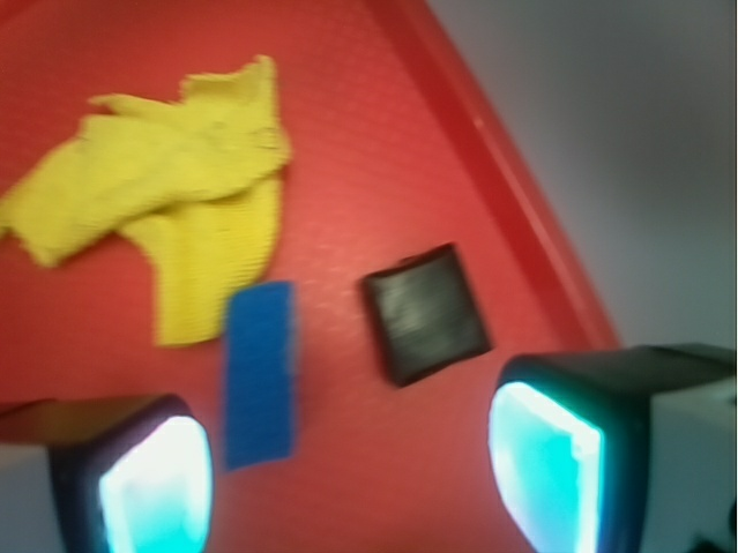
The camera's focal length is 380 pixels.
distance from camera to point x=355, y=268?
17 centimetres.
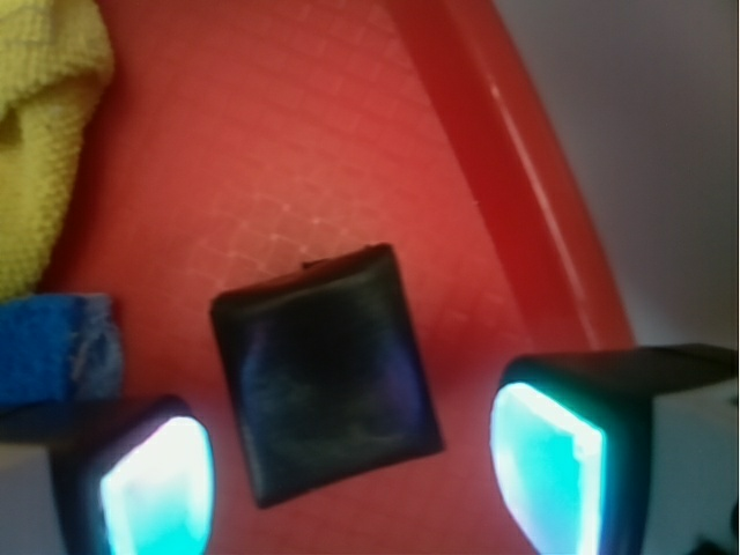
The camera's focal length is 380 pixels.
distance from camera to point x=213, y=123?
10 centimetres.
